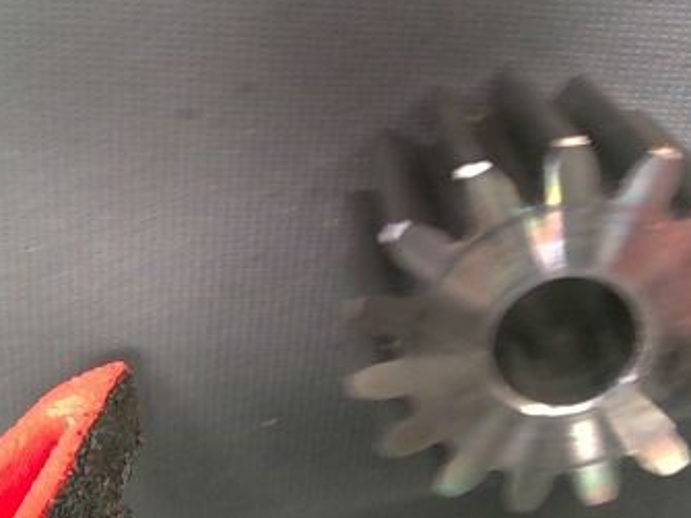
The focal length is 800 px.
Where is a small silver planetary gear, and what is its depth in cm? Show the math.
Location: (553, 331)
Endpoints: (554, 480), (579, 80)
Apparent span = √((579 - 554)² + (480 - 80)²) = 401 px
Physical span ≈ 4.3 cm
Depth = focal length · physical span / apparent span = 800 · 4.3 / 401 = 8.6 cm
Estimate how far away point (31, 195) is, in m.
0.092
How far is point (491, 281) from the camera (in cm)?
7.2
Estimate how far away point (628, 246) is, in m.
0.072
